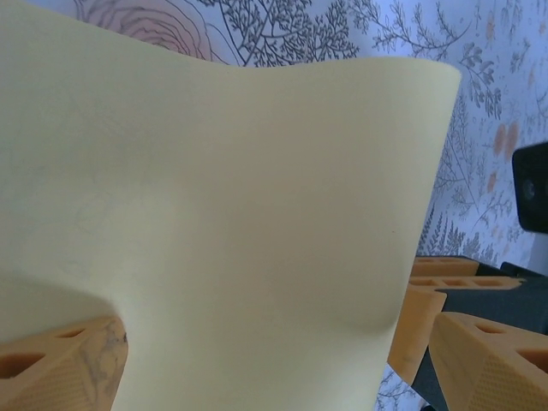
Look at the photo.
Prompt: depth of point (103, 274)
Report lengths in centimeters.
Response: 9.0 cm

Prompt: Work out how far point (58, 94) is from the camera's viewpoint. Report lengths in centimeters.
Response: 7.5 cm

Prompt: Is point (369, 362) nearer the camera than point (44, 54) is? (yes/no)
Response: no

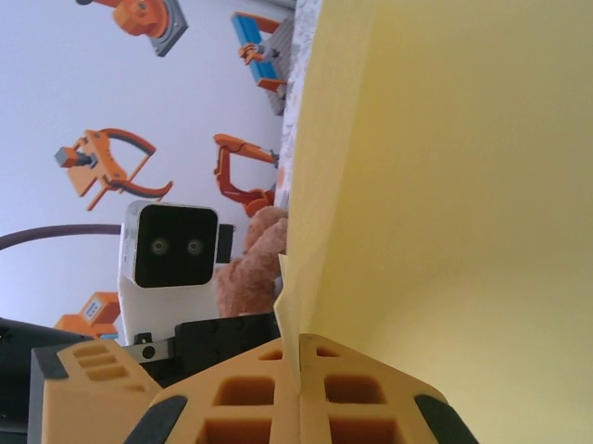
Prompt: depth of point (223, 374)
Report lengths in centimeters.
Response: 7.2 cm

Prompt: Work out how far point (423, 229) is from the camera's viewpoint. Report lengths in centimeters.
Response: 11.9 cm

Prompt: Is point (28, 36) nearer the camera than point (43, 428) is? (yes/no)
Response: no

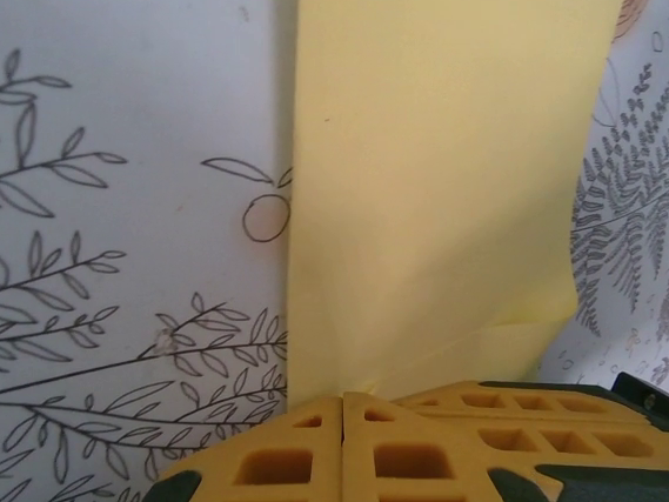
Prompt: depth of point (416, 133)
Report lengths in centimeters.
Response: 8.8 cm

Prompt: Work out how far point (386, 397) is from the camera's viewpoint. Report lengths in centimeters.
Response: 10.7 cm

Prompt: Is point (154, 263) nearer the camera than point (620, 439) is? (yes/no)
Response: yes

